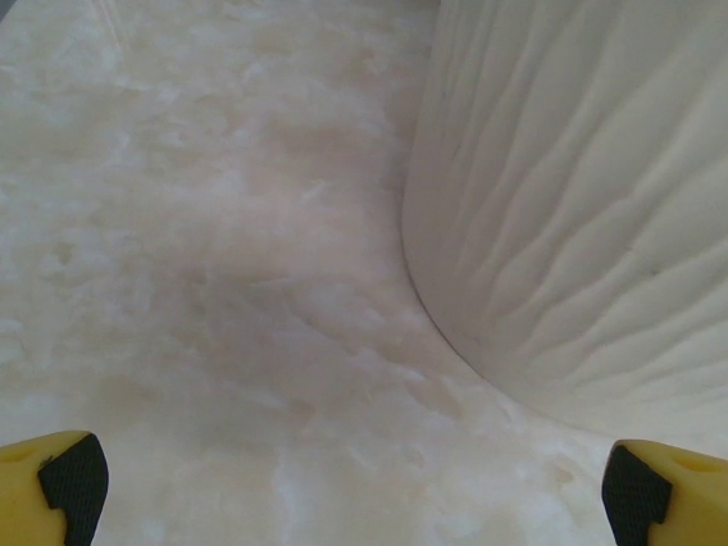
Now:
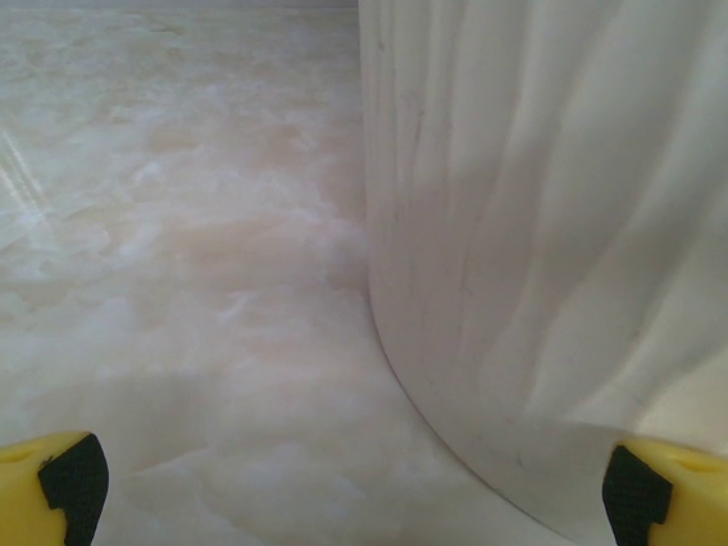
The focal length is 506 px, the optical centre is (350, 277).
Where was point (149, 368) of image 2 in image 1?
[255, 222]
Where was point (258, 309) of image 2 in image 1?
[329, 195]
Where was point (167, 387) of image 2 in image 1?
[267, 236]
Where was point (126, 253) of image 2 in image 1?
[239, 136]
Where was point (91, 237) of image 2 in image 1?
[213, 119]
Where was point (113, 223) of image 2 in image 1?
[229, 111]
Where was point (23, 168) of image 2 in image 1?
[158, 51]
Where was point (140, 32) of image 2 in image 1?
out of view
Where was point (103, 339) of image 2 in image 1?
[225, 197]
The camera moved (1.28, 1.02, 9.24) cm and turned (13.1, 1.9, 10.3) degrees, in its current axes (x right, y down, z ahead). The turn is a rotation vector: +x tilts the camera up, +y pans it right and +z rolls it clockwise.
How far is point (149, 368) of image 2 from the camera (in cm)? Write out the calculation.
Same point in image 1: (255, 222)
Lens distortion: small
With the camera's turn undone = (255, 222) rotated by (-13.1, -1.9, -10.3) degrees = (239, 357)
Shift in x = 239 - 149 = 90 px
Pixels from centre = 239 - 350 = -111 px
Depth = (focal length · move right - pixels from centre · move ahead) / shift = (506 · 1.28 - (-111) · 9.24) / 90 = (647.68 - (-1025.64)) / 90 = 1673.32 / 90 = 18.6 cm
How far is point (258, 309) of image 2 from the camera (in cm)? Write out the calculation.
Same point in image 1: (329, 195)
Lens distortion: small
With the camera's turn undone = (329, 195) rotated by (-13.1, -1.9, -10.3) degrees = (309, 317)
Shift in x = 309 - 258 = 51 px
Pixels from centre = 309 - 350 = -41 px
Depth = (focal length · move right - pixels from centre · move ahead) / shift = (506 · 1.28 - (-41) · 9.24) / 51 = (647.68 - (-378.84)) / 51 = 1026.52 / 51 = 20.1 cm
